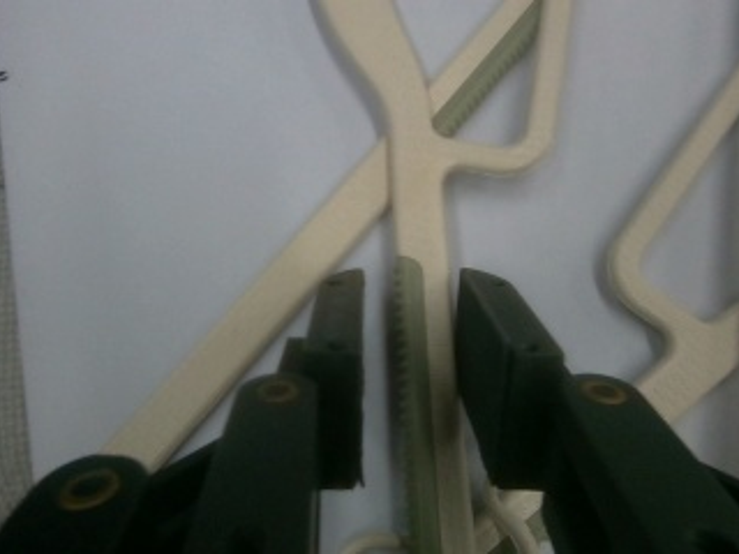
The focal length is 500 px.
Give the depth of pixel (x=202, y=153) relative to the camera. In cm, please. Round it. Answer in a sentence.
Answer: The range from the camera to pixel (x=202, y=153) is 12 cm.
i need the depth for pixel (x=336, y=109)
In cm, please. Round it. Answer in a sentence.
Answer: The distance between the lens and pixel (x=336, y=109) is 12 cm.
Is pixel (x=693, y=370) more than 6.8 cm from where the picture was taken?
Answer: yes
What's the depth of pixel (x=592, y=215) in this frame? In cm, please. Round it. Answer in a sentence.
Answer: Pixel (x=592, y=215) is at a depth of 12 cm.
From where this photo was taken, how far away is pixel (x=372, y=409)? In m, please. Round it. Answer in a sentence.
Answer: Measured from the camera, pixel (x=372, y=409) is 0.11 m away.
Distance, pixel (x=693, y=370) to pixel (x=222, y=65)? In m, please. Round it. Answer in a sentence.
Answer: Pixel (x=693, y=370) and pixel (x=222, y=65) sit about 0.13 m from each other.
